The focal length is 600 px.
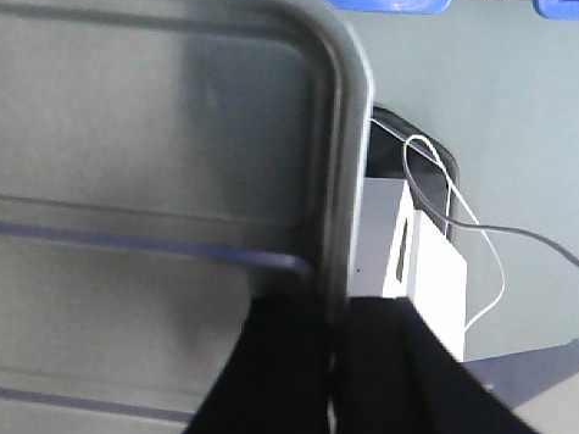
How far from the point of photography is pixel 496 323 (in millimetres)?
1331

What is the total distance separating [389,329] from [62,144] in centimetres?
6.8

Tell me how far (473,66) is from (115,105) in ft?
2.93

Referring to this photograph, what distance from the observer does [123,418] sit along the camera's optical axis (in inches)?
5.65

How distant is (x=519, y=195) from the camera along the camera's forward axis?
36.53 inches

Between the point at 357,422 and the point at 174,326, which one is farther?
the point at 174,326

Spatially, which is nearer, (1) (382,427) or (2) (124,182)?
(1) (382,427)

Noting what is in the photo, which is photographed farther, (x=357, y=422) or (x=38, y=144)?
(x=38, y=144)

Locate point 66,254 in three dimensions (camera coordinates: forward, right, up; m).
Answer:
(0.122, -0.043, -0.007)

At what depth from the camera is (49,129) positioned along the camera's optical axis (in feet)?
0.37

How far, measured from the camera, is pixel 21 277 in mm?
126

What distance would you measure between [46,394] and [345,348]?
0.08 m

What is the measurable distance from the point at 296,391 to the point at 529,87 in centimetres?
93.2

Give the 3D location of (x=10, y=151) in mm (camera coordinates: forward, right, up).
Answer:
(115, -52, 12)

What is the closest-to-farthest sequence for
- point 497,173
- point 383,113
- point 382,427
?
point 382,427 → point 497,173 → point 383,113

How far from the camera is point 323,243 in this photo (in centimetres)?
11.4

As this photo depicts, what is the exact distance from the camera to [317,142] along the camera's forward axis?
0.11 metres

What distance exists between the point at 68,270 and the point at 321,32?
0.07m

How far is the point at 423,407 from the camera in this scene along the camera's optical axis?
84mm

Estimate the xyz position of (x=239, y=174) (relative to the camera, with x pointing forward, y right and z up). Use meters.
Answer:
(0.110, -0.009, 0.008)

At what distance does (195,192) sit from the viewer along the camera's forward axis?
0.11 m

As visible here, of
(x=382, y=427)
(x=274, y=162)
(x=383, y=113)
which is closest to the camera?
(x=382, y=427)

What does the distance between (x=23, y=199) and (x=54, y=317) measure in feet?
0.09
